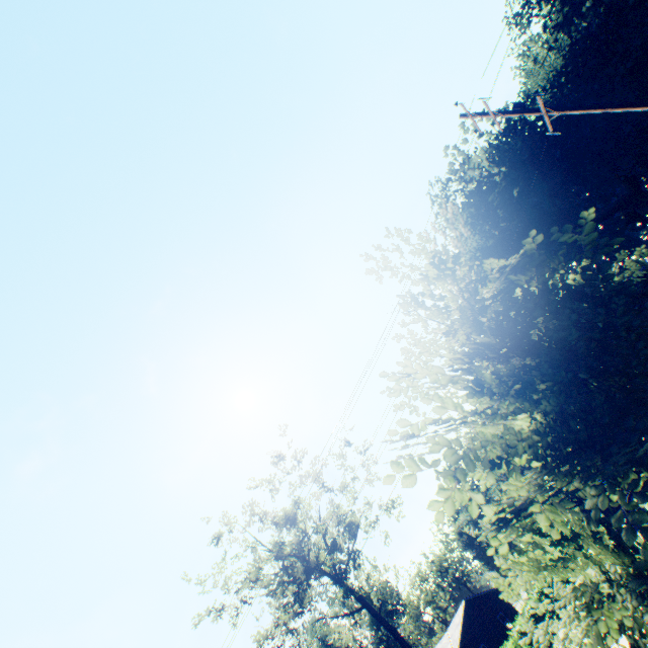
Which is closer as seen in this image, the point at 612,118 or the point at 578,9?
the point at 612,118

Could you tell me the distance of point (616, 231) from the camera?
48.7m

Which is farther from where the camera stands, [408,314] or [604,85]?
[604,85]

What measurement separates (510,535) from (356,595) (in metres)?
29.1

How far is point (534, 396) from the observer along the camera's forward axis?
2.02m

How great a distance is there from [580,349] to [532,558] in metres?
1.20

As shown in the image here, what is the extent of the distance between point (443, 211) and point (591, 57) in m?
46.3

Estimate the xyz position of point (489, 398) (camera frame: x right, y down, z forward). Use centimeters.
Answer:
(129, 58, 252)

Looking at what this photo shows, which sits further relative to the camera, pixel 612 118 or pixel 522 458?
pixel 612 118

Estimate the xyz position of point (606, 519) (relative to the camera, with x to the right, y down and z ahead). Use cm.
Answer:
(144, 100, 165)

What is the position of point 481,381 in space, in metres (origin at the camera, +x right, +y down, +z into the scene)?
(1.04, 0.38, 2.15)

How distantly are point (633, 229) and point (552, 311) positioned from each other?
6610 centimetres

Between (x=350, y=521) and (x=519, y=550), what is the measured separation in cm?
2604

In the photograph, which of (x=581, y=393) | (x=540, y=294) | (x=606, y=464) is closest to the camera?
(x=606, y=464)

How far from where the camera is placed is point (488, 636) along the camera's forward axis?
3397 centimetres

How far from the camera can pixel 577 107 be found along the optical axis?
9906mm

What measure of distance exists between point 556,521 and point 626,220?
206 ft

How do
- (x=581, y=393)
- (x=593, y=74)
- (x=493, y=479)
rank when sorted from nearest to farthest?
1. (x=493, y=479)
2. (x=581, y=393)
3. (x=593, y=74)

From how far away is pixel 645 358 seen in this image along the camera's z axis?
187 cm

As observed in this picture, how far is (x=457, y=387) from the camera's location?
276 centimetres

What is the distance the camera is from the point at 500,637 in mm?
34156

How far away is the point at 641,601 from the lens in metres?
1.51

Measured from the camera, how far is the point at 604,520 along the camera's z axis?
177 cm
